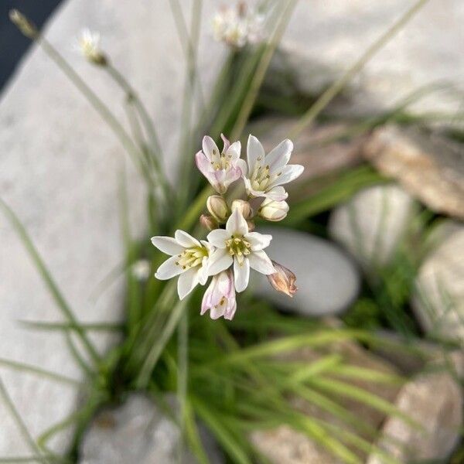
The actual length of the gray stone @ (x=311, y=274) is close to 4.8 cm.
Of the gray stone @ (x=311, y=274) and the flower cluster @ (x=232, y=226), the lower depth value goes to the flower cluster.
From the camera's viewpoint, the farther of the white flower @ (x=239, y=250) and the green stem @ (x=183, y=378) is the green stem.
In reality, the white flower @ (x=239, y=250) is 1.6 cm wide.
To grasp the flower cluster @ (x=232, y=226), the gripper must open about 3.7 cm.
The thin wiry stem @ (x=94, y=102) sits 38.2 cm from the camera.
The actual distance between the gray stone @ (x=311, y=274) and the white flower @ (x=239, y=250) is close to 16.2 cm.
